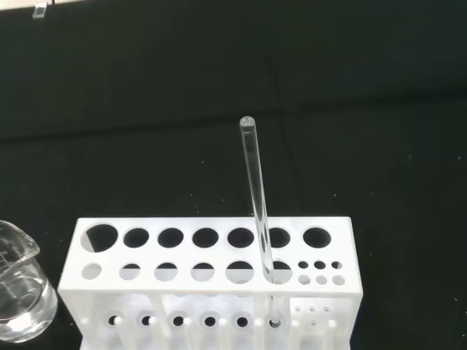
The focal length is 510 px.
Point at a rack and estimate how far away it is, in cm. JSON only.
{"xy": [209, 282], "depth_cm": 37.7}
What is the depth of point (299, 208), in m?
0.531
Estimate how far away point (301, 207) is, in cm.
53.1
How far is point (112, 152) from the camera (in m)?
0.610
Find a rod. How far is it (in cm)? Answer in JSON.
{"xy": [258, 216], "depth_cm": 31.3}
